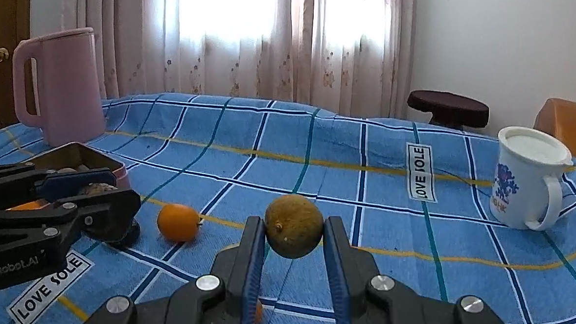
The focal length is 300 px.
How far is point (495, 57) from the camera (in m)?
1.86
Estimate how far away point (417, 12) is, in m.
2.23
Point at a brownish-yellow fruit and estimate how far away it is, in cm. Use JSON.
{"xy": [294, 220], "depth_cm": 11.1}
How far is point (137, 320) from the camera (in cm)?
6.3
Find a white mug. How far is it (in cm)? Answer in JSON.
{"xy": [533, 160], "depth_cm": 23.2}
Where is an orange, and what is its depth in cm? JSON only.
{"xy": [177, 220], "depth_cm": 24.5}
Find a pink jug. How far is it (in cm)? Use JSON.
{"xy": [68, 92], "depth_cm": 43.0}
